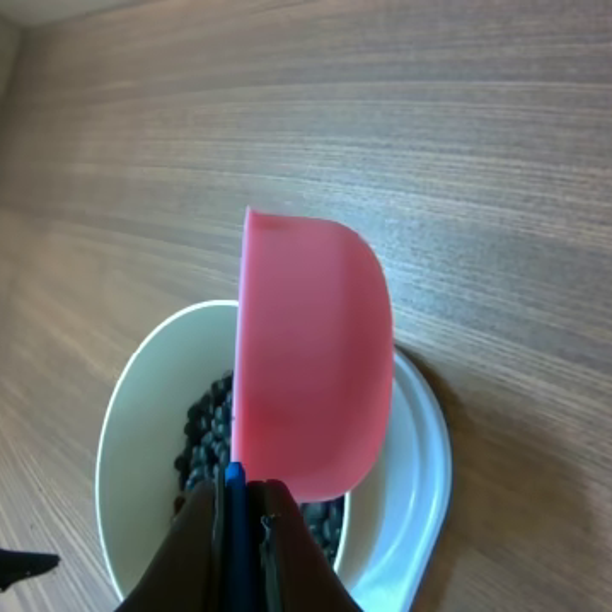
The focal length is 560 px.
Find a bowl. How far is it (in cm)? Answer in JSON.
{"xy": [183, 358], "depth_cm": 31.6}
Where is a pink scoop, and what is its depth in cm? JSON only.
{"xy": [314, 316], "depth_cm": 12.1}
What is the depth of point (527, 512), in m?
0.254
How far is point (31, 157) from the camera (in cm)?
73.2
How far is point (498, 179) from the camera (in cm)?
29.3
